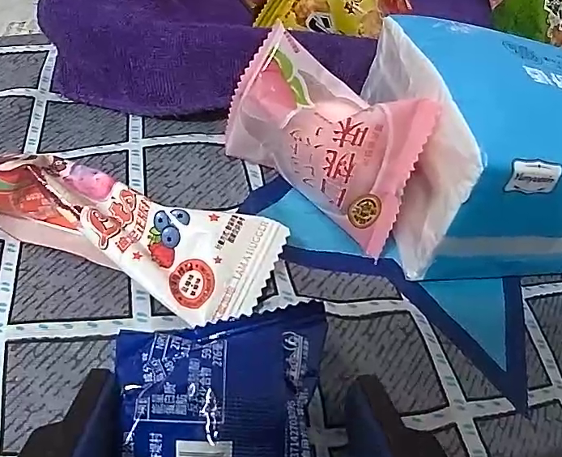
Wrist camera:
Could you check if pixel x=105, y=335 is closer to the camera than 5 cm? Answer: no
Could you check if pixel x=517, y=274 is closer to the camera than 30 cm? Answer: yes
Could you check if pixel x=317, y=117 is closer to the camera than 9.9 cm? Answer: no
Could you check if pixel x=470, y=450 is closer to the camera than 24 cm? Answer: yes
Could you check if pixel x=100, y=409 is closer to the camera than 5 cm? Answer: no
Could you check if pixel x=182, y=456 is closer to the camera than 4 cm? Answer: no
